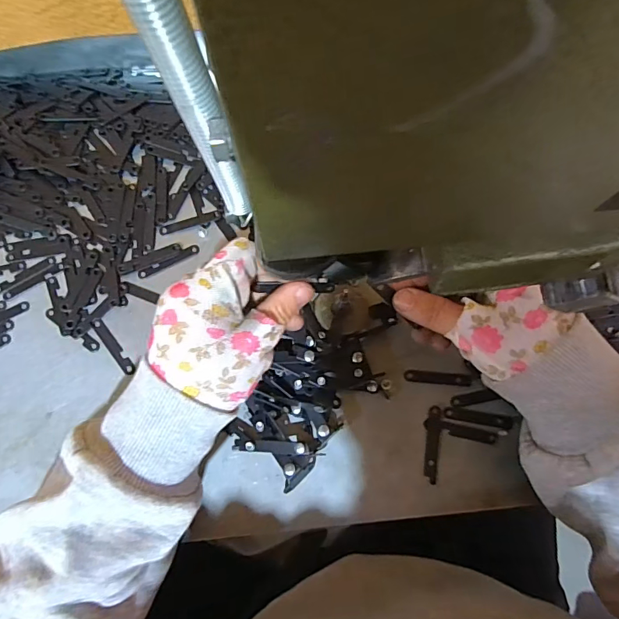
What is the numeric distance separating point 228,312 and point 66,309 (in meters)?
0.178

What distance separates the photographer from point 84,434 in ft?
0.811

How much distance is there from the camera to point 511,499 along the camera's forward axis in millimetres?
313

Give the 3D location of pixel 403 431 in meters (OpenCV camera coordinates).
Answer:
(0.070, 0.090, 0.328)

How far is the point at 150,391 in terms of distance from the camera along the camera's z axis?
0.237 m

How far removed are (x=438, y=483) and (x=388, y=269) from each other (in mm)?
183

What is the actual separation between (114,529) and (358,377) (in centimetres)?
17.5

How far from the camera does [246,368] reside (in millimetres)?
247

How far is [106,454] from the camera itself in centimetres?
23.3

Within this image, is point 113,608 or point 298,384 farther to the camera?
point 298,384

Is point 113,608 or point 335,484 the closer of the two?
point 113,608

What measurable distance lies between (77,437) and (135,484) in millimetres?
46

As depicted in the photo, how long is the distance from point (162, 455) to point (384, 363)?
0.576ft

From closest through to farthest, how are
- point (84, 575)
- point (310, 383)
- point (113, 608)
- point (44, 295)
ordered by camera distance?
point (84, 575) < point (113, 608) < point (310, 383) < point (44, 295)

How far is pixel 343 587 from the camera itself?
32.4 centimetres

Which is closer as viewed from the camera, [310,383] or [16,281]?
[310,383]

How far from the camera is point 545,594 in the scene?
1.429 ft

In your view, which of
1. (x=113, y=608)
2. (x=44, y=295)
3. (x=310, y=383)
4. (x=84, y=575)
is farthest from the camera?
(x=44, y=295)

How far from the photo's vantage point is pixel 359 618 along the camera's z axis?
27.5 cm

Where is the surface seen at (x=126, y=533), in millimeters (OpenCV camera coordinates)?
(-97, 119, 234)

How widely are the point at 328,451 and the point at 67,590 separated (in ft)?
0.577

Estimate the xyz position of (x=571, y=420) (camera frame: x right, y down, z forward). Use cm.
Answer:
(14.1, 6.0, 23.8)

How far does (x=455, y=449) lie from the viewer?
0.325 m
